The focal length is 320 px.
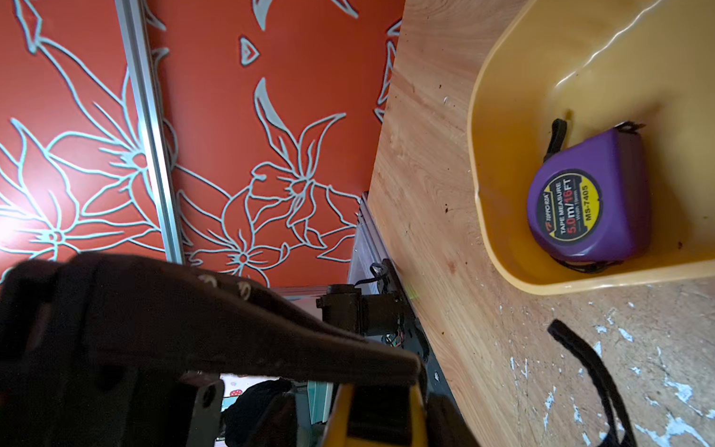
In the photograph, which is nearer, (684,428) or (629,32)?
(684,428)

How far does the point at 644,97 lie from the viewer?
0.615ft

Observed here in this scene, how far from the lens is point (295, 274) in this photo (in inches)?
33.65

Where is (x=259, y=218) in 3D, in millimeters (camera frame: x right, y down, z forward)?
(-226, -9, 742)

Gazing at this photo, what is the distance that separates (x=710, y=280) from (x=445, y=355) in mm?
279

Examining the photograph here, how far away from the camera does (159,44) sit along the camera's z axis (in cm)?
53.7

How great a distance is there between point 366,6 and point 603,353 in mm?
590

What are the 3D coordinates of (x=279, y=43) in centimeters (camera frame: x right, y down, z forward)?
(-13.7, -29.5, 57.5)

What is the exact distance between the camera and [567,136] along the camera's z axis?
9.24 inches

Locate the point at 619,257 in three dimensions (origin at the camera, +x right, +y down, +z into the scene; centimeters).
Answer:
(15.0, 1.9, 17.7)

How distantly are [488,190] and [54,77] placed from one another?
678mm

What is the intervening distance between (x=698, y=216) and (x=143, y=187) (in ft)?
2.533

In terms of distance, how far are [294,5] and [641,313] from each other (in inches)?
23.86

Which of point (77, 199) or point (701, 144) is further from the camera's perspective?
point (77, 199)

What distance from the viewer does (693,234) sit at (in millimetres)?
163

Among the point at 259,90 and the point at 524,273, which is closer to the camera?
the point at 524,273

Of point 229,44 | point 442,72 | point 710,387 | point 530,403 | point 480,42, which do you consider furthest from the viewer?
point 229,44

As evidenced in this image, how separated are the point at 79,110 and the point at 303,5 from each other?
412mm

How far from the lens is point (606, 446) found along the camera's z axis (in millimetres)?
202

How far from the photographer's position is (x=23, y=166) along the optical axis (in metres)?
0.582

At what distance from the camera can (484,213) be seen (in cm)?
23.4

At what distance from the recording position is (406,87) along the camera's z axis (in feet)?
1.732

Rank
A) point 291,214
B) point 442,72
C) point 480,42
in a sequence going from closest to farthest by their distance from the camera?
1. point 480,42
2. point 442,72
3. point 291,214
